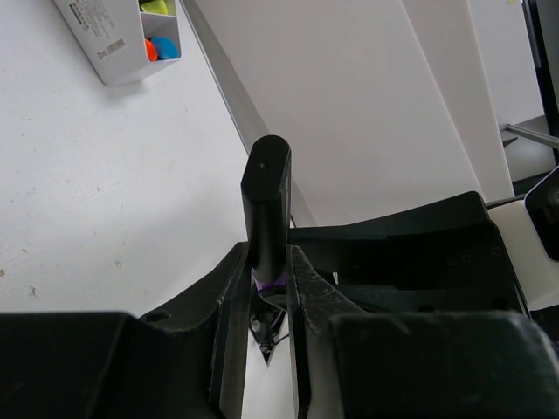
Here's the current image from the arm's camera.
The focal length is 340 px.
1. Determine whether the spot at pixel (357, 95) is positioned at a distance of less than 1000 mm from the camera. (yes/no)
Yes.
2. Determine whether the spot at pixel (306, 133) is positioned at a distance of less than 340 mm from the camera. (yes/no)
No.
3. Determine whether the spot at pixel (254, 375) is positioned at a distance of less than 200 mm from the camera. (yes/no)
No.
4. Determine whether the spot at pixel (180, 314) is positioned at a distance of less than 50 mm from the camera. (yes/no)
No.
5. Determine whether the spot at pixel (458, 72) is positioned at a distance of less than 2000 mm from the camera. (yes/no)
Yes.
